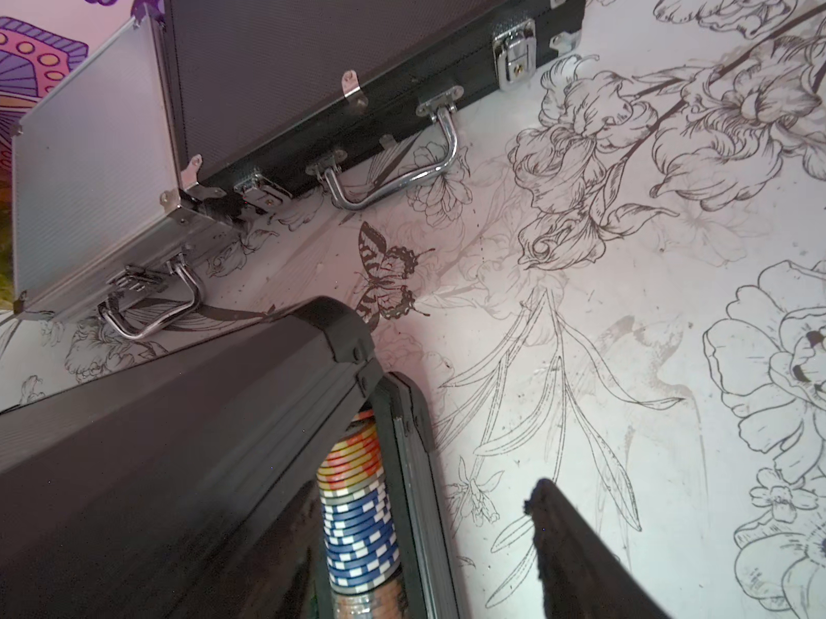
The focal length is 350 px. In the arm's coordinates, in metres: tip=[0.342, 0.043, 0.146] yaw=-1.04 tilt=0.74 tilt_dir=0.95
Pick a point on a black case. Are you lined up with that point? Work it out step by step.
Black case: pixel (260, 59)
Where the gripper would land if lowered vertically: (501, 432)
Offset right in the picture: about -0.156 m
Offset up in the picture: about 0.244 m
Picture right, in the arm's axes = (cos(yaw), sin(yaw)) = (cos(-1.04), sin(-1.04)) = (0.506, -0.862)
Picture up, in the arm's axes = (-sin(yaw), cos(yaw)) = (0.862, 0.506)
Move = offset right * picture right + offset up * picture up = -0.156 * (0.506, -0.862) + 0.244 * (0.862, 0.506) = (0.131, 0.258) m
New position = tip + move = (0.342, 0.043) + (0.131, 0.258) = (0.473, 0.301) m
Distance to move = sqrt(0.131^2 + 0.258^2) = 0.289 m
Lined up (within 0.02 m)? 0.289 >= 0.02, so no
